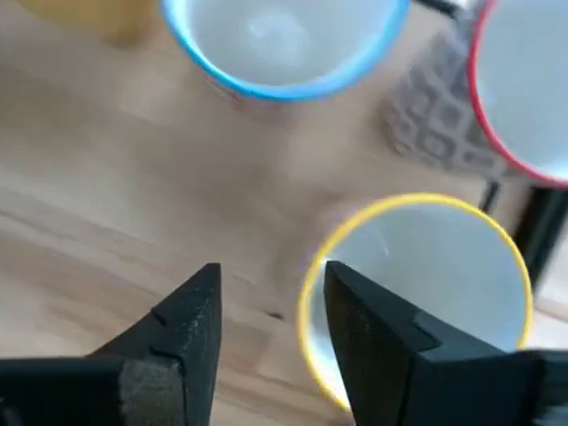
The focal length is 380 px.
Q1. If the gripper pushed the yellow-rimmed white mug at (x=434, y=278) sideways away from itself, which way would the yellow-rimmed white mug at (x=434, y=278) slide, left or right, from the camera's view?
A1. right

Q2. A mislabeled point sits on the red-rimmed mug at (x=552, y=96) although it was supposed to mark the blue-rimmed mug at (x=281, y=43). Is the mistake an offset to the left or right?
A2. right

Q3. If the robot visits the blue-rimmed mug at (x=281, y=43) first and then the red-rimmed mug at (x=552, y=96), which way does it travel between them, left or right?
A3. right

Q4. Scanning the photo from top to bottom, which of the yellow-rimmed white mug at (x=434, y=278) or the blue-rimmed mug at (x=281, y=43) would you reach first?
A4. the blue-rimmed mug

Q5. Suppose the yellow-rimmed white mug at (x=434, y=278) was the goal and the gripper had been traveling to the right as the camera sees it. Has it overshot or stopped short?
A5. stopped short

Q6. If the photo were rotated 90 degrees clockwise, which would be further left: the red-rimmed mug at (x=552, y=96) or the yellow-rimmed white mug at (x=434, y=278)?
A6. the yellow-rimmed white mug

